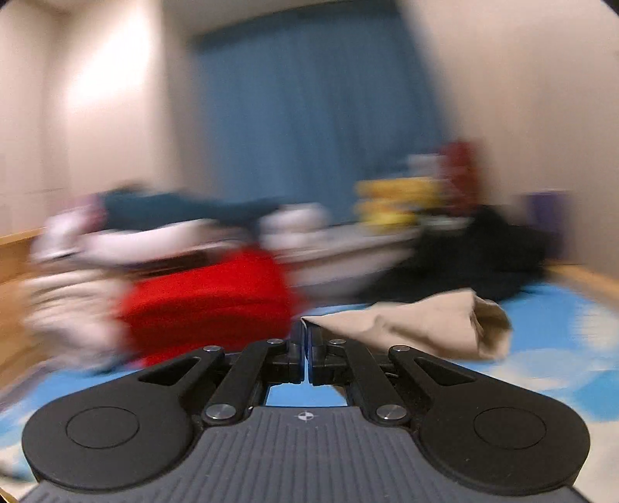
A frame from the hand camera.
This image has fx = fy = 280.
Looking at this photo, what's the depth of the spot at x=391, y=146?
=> 6.0 ft.
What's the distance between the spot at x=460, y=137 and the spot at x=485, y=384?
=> 5.2 ft.
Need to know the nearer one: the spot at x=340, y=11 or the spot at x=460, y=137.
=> The spot at x=460, y=137.
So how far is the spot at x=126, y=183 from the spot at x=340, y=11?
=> 6.5 ft.
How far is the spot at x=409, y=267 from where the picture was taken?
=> 2.9 ft.
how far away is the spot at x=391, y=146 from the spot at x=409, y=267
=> 4.2 ft.
